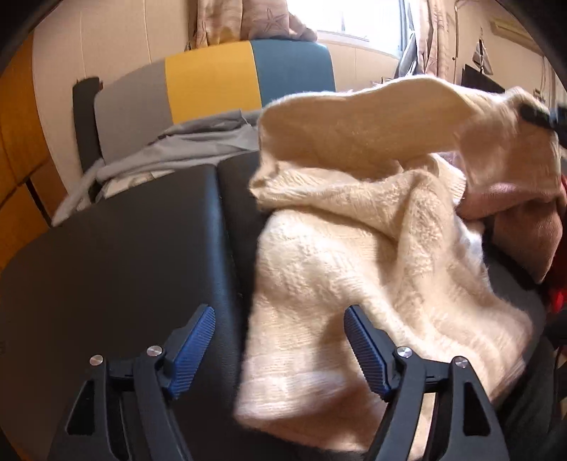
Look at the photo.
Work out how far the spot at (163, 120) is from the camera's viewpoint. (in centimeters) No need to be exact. About 72cm
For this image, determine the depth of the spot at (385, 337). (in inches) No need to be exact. About 3in
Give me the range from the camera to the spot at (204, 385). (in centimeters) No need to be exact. About 15cm
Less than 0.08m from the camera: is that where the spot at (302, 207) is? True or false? False
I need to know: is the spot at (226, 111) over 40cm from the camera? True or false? True
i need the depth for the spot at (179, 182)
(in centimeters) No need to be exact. About 38cm
